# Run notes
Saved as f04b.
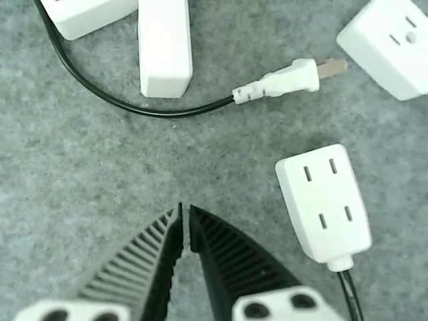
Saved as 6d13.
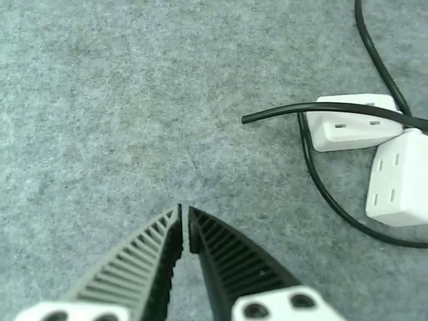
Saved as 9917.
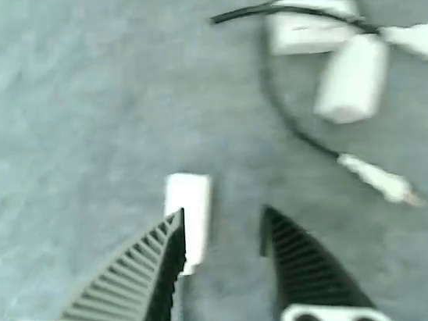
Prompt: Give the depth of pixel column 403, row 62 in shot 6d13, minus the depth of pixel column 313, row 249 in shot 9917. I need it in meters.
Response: 0.097 m

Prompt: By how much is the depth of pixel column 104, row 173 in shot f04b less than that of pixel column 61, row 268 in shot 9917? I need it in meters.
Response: 0.043 m

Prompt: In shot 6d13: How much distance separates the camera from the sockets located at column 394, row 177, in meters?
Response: approximately 0.156 m

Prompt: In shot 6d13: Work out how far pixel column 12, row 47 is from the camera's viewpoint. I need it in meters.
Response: approximately 0.199 m

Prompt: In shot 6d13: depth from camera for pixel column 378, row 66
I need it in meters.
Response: approximately 0.195 m

